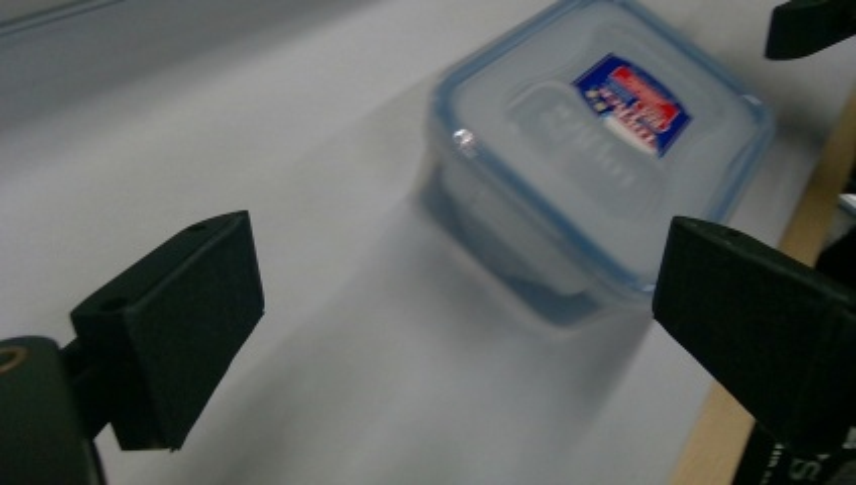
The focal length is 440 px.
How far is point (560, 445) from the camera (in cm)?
14.0
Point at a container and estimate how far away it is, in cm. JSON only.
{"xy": [602, 136], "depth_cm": 13.9}
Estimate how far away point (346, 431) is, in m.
0.13
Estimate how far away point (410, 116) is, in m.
0.19
